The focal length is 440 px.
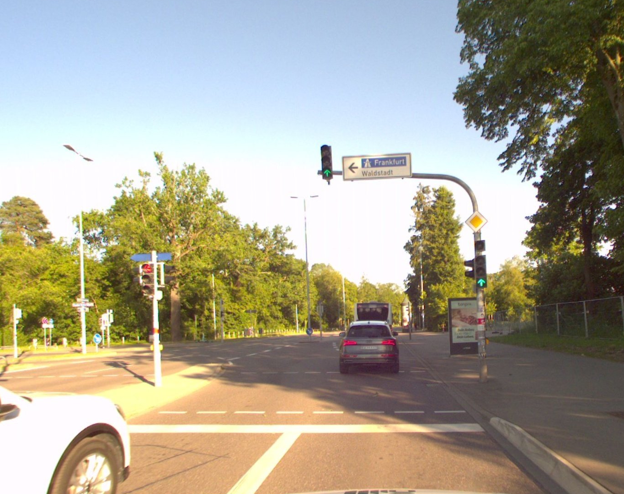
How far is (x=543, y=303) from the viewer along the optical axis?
2815cm

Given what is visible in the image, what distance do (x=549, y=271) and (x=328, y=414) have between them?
26510 mm

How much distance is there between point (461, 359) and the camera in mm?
15915

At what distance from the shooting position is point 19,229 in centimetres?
8535

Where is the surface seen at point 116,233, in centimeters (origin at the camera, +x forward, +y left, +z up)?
(5941, 2353, 114)

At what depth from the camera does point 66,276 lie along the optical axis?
5948 centimetres

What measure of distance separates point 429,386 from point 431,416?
370 centimetres

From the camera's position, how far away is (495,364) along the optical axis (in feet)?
44.6

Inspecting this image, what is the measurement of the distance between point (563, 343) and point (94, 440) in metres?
20.6

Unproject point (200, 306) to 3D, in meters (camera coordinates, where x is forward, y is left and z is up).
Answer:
(64.77, 15.27, -8.53)

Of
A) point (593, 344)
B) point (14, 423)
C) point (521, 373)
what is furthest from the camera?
point (593, 344)

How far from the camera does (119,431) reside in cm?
369

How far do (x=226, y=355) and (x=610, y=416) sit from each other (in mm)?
20346

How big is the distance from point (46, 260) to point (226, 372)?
63069 mm

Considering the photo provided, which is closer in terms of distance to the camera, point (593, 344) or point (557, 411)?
point (557, 411)

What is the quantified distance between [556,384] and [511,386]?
934mm

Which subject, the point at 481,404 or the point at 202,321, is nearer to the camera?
the point at 481,404

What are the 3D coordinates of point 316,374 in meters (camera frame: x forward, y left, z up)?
(13.59, -0.18, -3.93)

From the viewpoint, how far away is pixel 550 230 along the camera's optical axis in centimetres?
2459

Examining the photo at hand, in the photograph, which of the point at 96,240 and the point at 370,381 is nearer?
the point at 370,381

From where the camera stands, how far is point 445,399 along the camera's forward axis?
8.48m

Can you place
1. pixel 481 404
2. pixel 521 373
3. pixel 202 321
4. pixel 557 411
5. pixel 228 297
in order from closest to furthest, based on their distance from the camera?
pixel 557 411 → pixel 481 404 → pixel 521 373 → pixel 202 321 → pixel 228 297

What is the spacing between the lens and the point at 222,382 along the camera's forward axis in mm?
11888
